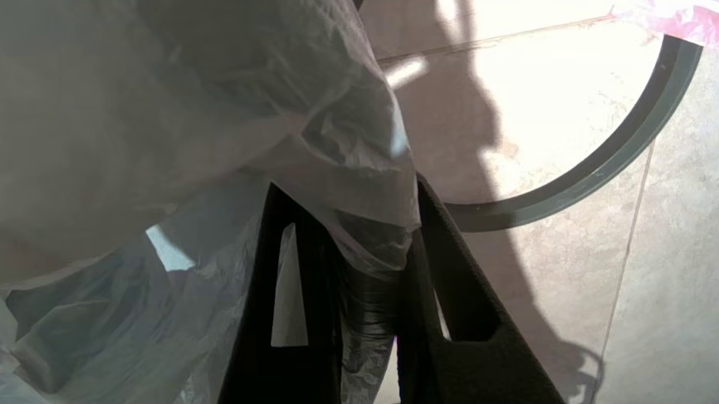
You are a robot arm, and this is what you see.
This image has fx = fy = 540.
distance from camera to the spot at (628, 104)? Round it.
0.39 meters
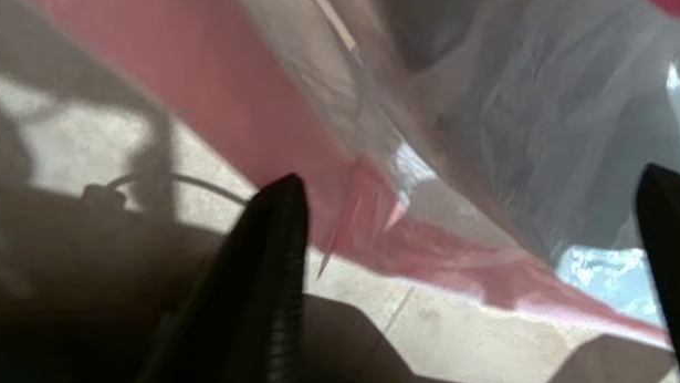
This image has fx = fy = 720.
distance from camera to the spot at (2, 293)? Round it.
0.55 meters
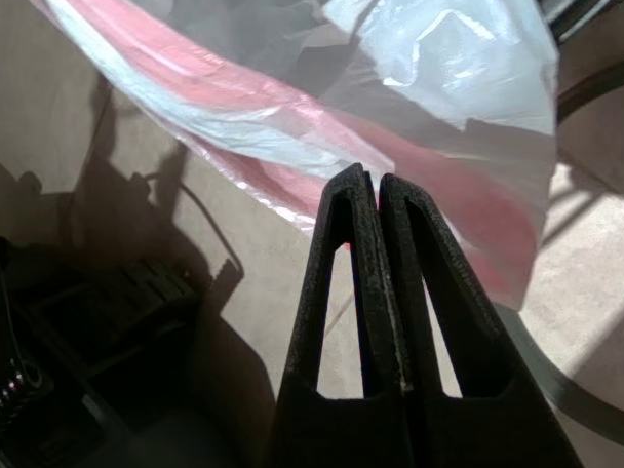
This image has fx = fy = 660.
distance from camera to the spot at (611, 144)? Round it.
0.40 meters
